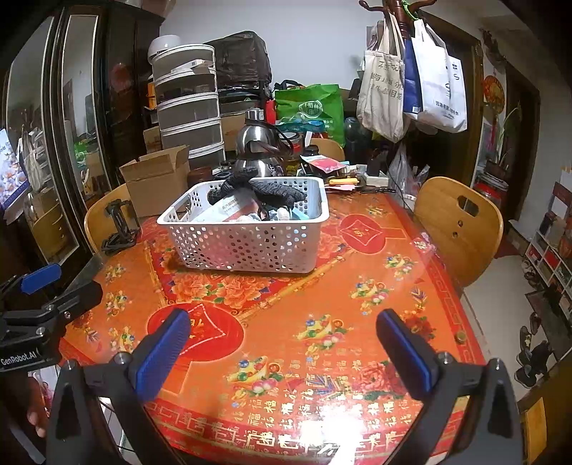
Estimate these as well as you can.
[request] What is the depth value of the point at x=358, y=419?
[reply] 0.189 metres or so.
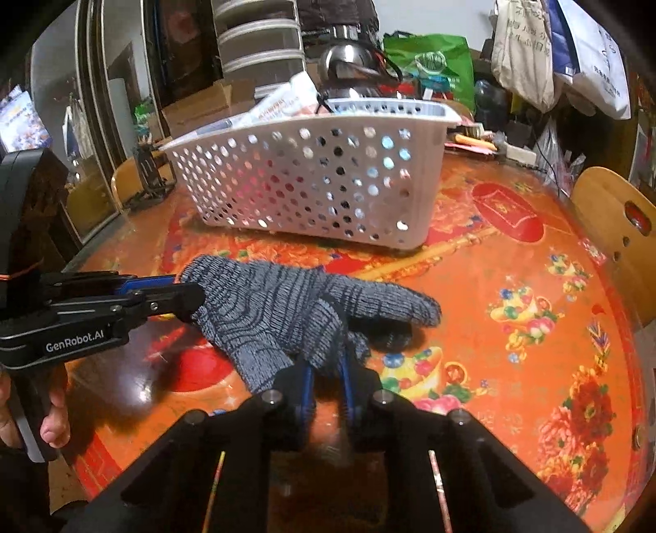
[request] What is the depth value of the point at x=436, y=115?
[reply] 0.238 metres or so.
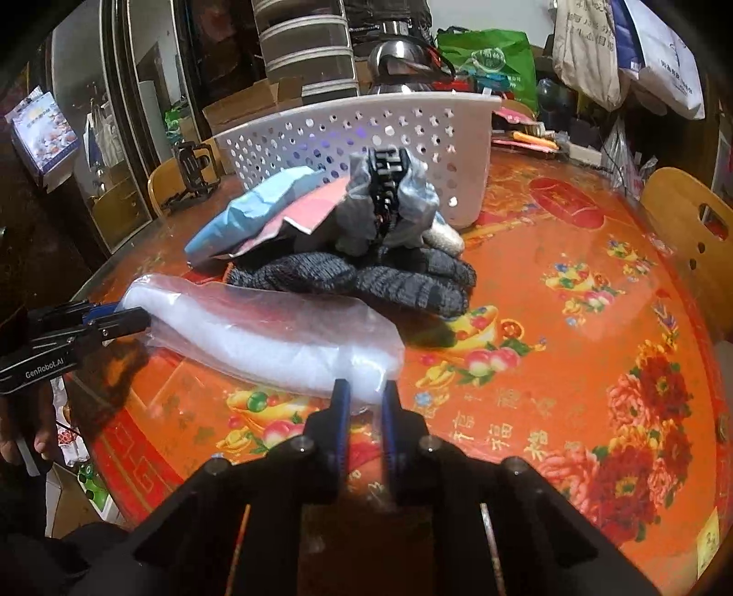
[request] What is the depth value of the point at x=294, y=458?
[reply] 0.072 metres or so.
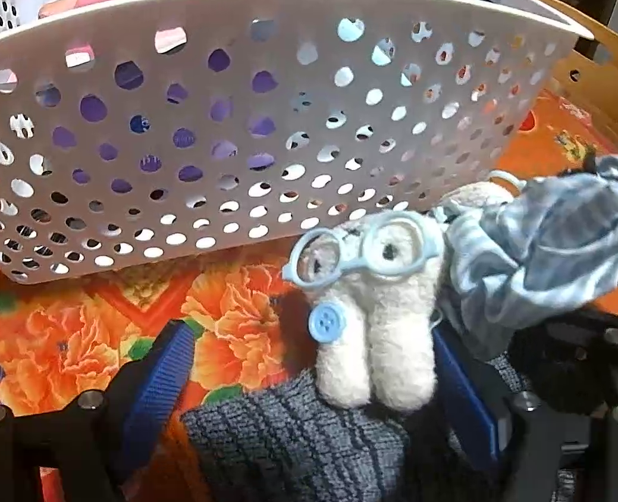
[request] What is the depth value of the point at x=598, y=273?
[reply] 0.073 metres or so.
